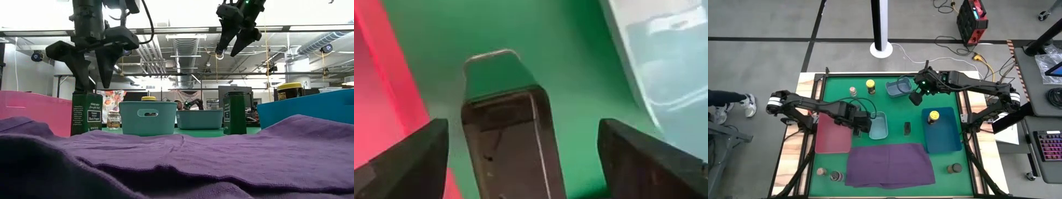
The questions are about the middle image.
Does the ray from the fingers go within 3 centimetres of the small dark tin @ (512, 159)? Write 1 for yes and 0 for no.
=> 1
